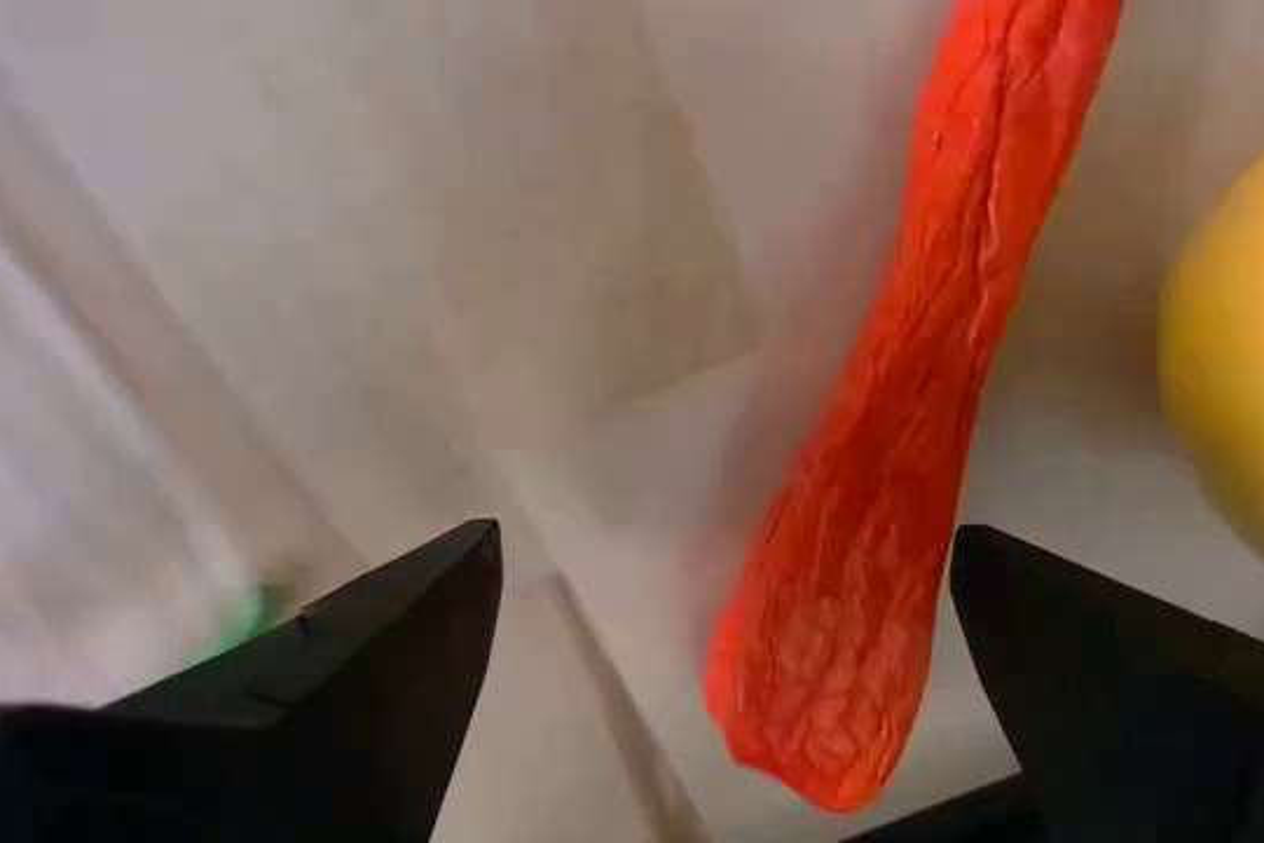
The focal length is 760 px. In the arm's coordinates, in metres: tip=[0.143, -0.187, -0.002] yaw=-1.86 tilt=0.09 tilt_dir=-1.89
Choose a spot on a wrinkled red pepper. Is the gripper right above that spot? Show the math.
Wrinkled red pepper: at (818, 668)
Spot straight below the gripper: (718, 484)
Offset right in the picture ≈ 0.012 m
Offset up in the picture ≈ -0.019 m
Picture right, in the arm's axes = (cos(yaw), sin(yaw)) = (cos(-1.86), sin(-1.86)) = (-0.285, -0.958)
Picture up, in the arm's axes = (-sin(yaw), cos(yaw)) = (0.958, -0.285)
Move = offset right × picture right + offset up × picture up = 0.012 × (-0.285, -0.958) + (-0.019) × (0.958, -0.285) = (-0.022, -0.006) m
Goal = tip + move = (0.143, -0.187) + (-0.022, -0.006) = (0.121, -0.193) m
Length of the move = √((-0.022)² + (-0.006)²) = 0.023 m
Lined up (within 0.02 m)? 0.023 ≥ 0.02, so no
